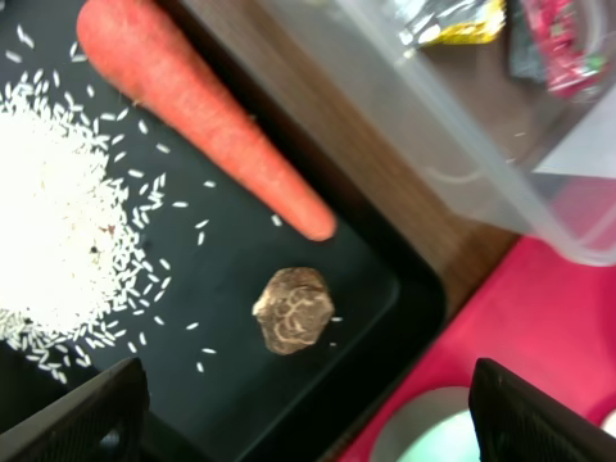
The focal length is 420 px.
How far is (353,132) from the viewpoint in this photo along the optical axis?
228 millimetres

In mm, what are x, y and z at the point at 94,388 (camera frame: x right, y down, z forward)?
(-39, 29, 76)

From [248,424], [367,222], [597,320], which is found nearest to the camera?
[367,222]

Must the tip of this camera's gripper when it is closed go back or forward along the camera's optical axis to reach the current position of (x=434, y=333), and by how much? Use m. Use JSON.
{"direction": "forward", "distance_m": 0.110}

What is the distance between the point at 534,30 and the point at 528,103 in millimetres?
40

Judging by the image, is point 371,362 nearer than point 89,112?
No

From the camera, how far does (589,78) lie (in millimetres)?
228

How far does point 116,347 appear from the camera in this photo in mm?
218

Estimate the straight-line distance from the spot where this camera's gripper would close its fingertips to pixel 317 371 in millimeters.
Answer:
152

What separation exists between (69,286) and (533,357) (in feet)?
0.905

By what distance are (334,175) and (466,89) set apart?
0.105m

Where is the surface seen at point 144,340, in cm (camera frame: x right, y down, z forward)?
(-8.7, 5.8, 22.0)

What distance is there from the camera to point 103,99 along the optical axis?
0.203 metres

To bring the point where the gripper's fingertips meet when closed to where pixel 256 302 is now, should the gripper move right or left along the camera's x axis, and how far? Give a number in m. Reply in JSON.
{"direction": "left", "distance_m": 0.028}

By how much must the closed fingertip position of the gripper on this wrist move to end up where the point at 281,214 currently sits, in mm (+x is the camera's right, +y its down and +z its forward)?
(-13, -42, 115)

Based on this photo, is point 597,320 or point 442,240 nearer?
point 442,240

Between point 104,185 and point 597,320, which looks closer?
point 104,185

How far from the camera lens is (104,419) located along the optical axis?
77 millimetres

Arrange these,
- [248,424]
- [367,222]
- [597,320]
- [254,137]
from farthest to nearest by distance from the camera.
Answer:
[597,320]
[248,424]
[367,222]
[254,137]

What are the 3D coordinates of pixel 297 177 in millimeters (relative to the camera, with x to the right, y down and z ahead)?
(-5, -26, 204)

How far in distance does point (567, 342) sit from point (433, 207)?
0.435 feet

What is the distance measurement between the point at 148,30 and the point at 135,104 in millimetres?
45

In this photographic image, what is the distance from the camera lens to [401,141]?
234 mm

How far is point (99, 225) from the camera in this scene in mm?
209

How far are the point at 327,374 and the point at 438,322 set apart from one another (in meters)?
0.073

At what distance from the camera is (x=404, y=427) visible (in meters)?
0.221

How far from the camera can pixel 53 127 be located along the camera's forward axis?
0.658 feet
